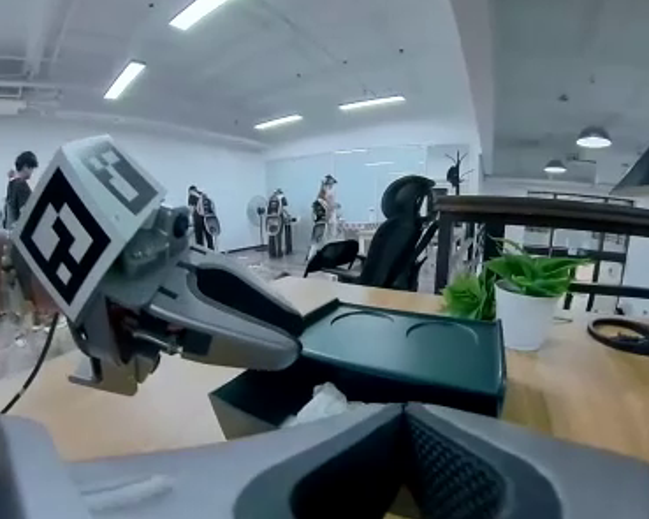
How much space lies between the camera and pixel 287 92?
5.137m

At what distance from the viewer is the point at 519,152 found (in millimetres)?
4965

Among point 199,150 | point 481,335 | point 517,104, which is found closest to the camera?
point 481,335

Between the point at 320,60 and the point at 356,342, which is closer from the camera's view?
the point at 356,342

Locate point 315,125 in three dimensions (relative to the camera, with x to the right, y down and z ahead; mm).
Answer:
(-299, -2988, 5816)

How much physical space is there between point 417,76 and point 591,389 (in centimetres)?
528.2

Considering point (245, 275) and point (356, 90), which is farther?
point (356, 90)

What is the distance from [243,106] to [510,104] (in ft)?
18.176

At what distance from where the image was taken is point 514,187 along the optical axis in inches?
207.07

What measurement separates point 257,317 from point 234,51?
5142 millimetres

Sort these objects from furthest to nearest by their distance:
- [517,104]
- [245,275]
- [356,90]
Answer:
[356,90] > [517,104] > [245,275]

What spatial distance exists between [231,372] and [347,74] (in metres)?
5.324

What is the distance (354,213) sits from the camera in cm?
518.5

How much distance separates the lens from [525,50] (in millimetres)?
2441

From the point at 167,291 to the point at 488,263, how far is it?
39.3cm

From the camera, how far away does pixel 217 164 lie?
5.935 meters

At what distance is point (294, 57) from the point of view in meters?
3.973

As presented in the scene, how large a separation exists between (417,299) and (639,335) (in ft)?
1.640

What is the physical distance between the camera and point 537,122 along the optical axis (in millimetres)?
3887

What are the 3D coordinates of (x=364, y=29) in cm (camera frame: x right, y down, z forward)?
(36.1, -326.9, 314.2)

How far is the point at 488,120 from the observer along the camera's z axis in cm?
269.7

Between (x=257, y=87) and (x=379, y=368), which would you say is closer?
(x=379, y=368)

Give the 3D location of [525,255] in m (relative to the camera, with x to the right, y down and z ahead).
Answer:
(0.295, -0.008, 0.323)
